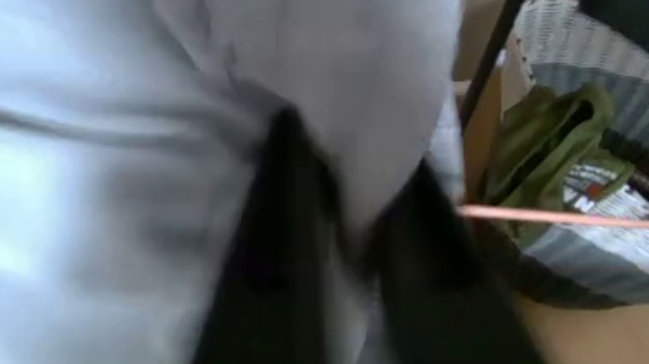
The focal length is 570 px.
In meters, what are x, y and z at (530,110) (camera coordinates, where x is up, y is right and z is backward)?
(0.103, 0.290, -0.810)

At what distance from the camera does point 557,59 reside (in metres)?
1.015

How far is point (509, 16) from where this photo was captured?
758mm

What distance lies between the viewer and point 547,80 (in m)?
1.032

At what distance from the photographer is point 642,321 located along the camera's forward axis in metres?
1.176

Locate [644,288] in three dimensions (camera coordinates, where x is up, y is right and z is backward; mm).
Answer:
(-164, 498, -921)

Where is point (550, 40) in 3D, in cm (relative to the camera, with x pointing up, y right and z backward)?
(24.4, 38.8, -97.9)

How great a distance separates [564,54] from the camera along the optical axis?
39.52 inches

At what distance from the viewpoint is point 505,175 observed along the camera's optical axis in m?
0.849

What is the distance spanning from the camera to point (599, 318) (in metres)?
1.177

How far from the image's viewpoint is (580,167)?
0.745 metres

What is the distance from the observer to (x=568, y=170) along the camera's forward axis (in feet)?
2.461
